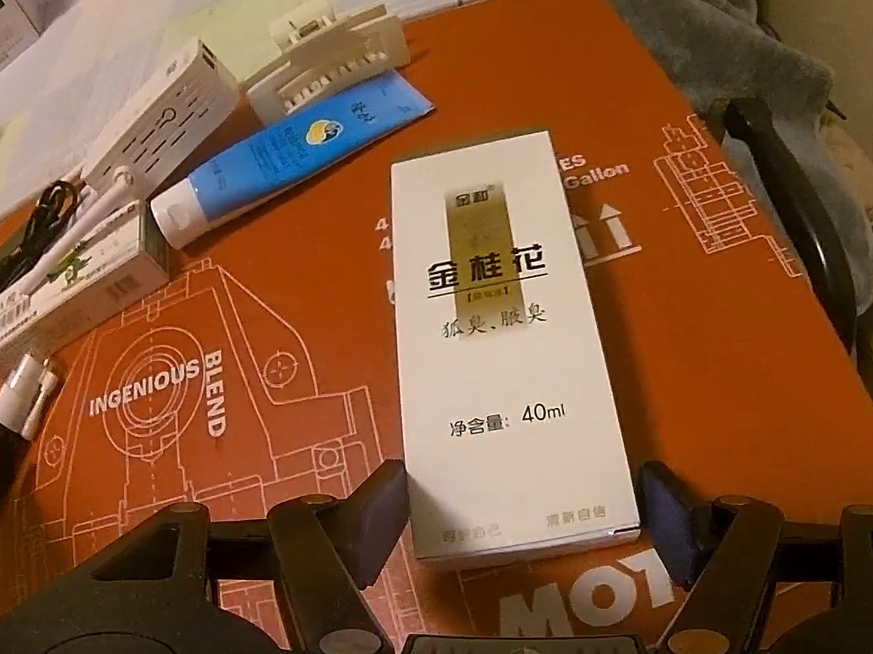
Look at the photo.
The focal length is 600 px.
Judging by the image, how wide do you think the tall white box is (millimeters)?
About 53 mm
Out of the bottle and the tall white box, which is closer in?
The tall white box
